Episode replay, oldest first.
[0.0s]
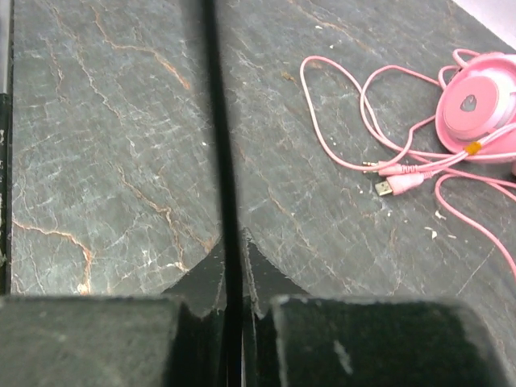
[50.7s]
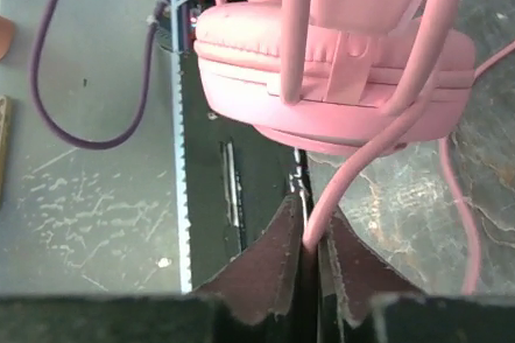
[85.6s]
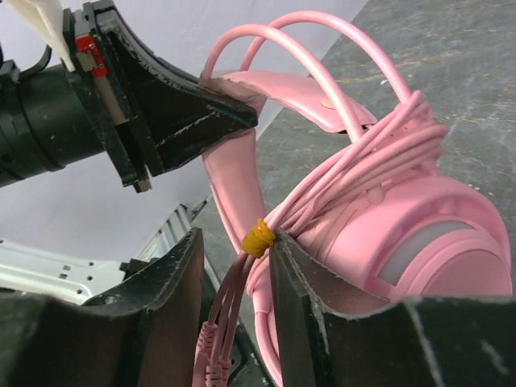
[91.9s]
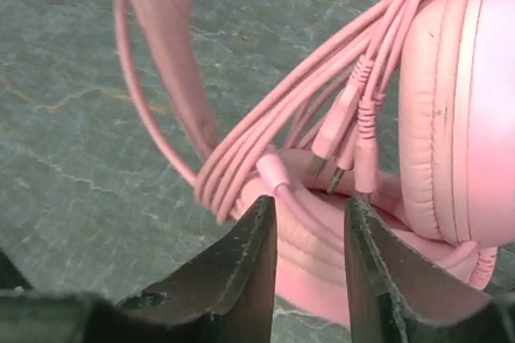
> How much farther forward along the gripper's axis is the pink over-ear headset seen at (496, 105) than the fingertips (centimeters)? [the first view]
17.5 centimeters.
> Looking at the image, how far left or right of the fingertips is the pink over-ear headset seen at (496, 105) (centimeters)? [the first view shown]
Right by 23.0 centimeters.
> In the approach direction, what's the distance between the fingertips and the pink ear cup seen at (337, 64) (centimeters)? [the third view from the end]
2.2 centimeters.
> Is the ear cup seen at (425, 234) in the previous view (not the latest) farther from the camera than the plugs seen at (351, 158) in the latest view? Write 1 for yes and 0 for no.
0
